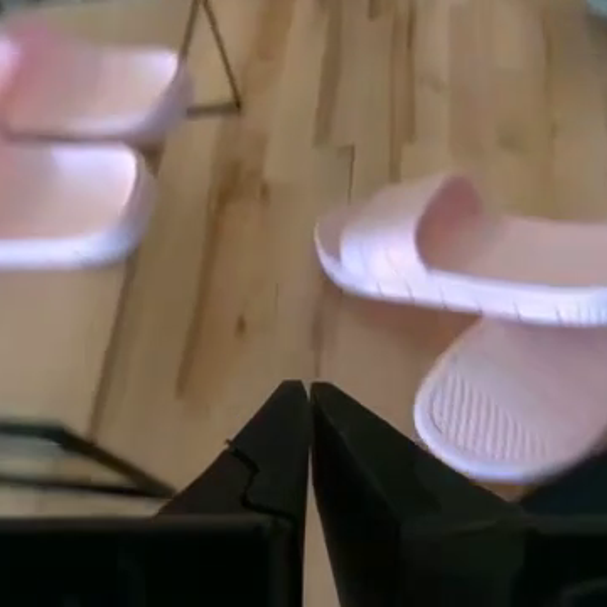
sideways offset of the pink slide seen at column 415, row 250 from fingertips	93 mm right
the pink slide seen at column 415, row 250 distance to camera	360 mm
